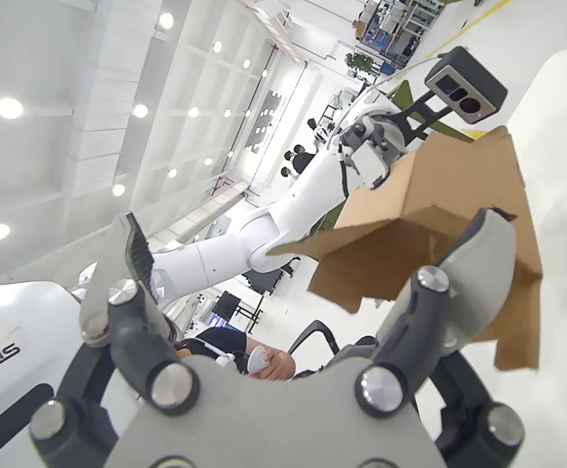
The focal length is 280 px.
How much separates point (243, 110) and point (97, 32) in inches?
142.01

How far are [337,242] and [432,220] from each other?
6.5 centimetres

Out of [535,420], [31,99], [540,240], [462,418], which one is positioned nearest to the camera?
[462,418]

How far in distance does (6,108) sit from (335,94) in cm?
560.1

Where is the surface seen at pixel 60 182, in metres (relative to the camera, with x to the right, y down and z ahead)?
(-3.533, -0.785, 4.218)

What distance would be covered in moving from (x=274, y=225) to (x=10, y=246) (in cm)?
526.3

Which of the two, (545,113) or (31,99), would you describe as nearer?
(545,113)

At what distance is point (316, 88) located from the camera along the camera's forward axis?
19.660ft

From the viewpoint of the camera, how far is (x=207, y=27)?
461.6 centimetres

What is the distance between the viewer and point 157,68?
438.2cm

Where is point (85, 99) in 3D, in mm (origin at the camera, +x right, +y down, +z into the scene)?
(-2919, -1945, 3744)

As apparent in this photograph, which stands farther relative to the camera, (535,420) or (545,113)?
(545,113)

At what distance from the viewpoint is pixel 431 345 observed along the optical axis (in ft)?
0.223

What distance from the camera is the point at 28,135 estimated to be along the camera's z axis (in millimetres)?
3481

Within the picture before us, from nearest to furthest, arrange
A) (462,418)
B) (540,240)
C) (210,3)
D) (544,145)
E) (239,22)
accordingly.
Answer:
(462,418) → (540,240) → (544,145) → (210,3) → (239,22)

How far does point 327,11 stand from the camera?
13.392 ft

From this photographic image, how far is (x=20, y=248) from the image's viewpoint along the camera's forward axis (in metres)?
4.088

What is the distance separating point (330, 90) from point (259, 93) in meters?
1.808

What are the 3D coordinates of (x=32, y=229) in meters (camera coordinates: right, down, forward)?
(-3.812, -0.039, 4.107)

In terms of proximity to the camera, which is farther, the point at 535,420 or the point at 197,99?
the point at 197,99

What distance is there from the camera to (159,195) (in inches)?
232.13

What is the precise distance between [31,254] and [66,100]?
246.8cm

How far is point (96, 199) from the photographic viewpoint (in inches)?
185.12
